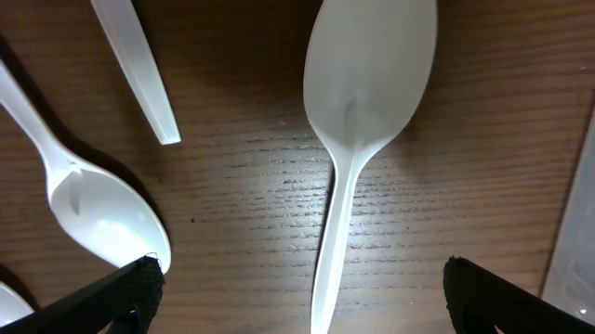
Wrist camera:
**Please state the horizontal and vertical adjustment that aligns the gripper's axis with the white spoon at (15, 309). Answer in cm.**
13 centimetres left, then 5 centimetres down.

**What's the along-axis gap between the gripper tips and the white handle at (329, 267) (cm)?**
3 centimetres.

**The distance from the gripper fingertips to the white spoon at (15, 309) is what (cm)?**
14 centimetres.

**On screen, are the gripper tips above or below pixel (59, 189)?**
Below.

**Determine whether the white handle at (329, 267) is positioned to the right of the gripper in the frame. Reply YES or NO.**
YES.

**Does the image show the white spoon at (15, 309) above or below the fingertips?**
Below.

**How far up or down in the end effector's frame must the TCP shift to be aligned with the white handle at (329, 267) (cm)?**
3 centimetres down.

